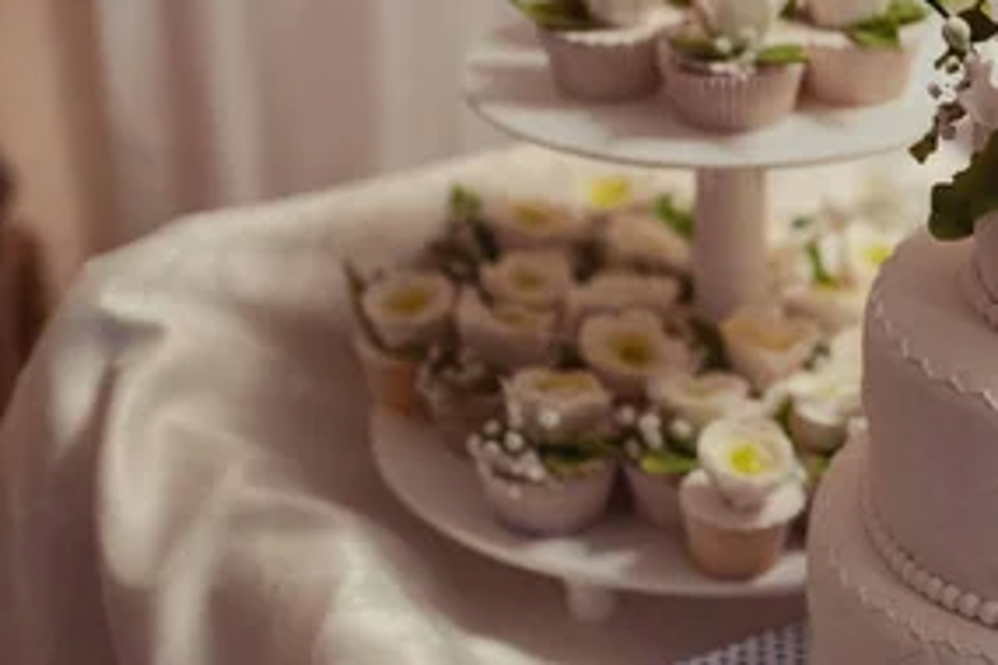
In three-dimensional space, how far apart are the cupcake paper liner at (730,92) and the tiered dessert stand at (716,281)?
The distance is about 0.5ft.

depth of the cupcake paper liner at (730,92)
The depth is 5.9ft.

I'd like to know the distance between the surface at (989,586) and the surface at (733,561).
It's about 0.7ft.

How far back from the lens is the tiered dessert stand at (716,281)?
It's roughly 6.2ft from the lens.

